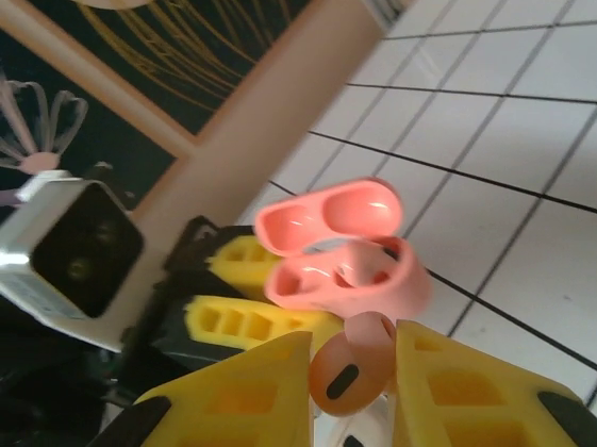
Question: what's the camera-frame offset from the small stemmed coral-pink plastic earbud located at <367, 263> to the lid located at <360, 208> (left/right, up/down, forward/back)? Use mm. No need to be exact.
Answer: 2 millimetres to the left, then 17 millimetres up, then 12 millimetres forward

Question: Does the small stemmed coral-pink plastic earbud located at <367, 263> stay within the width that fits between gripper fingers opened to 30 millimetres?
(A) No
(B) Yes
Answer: B

